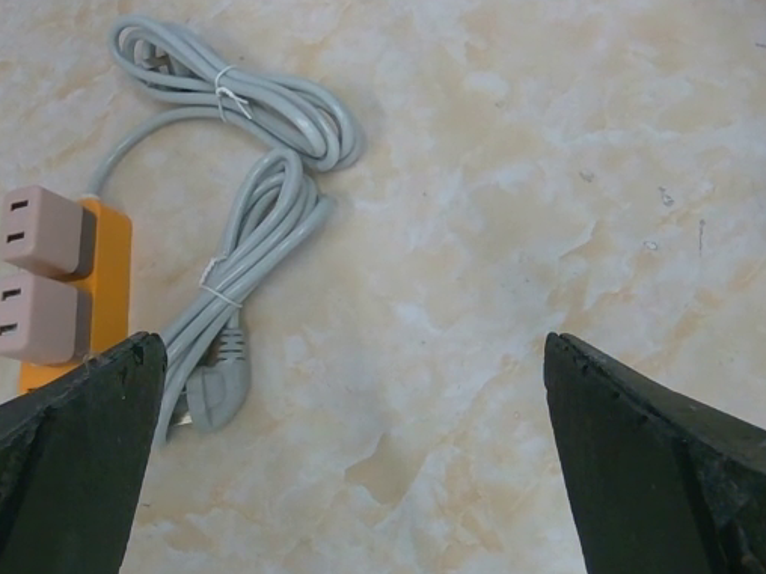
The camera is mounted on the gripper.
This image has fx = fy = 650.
If the frame stays fixed, which way must the picture move to put the orange socket strip in the centre, right or left?
Answer:
Right.
Suppose you stand behind the camera facing the same way. Which shoulder, left or right, is the plug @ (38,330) closer to?
Answer:
Left.
Starting from the middle of the photo, should the arm slide left or right to touch the orange socket strip?
Answer:
Left.
